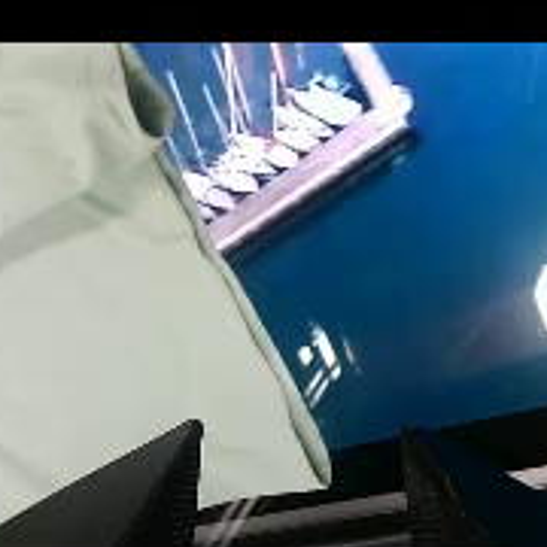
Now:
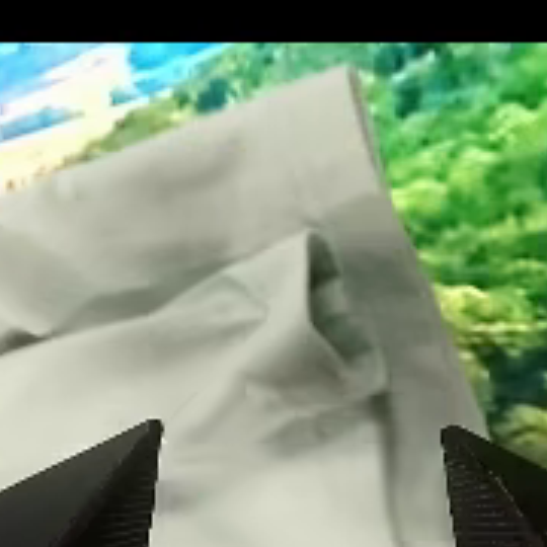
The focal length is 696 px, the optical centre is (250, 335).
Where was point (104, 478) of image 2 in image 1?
on the gripper
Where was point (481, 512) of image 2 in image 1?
on the gripper
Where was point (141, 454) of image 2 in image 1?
on the gripper
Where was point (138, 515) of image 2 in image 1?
on the gripper
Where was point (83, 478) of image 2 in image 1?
on the gripper
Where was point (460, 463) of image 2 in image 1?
on the gripper
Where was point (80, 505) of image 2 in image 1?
on the gripper
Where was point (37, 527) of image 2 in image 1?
on the gripper
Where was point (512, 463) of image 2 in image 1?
on the gripper
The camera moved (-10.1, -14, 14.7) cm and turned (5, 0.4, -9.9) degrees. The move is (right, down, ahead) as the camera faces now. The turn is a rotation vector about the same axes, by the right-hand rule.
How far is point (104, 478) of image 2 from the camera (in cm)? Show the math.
Same point in image 1: it moves with the camera, so can't triangulate
Estimated depth ≈ 13.0 cm
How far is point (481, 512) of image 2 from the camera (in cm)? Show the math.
Same point in image 1: it moves with the camera, so can't triangulate
Estimated depth ≈ 14.2 cm
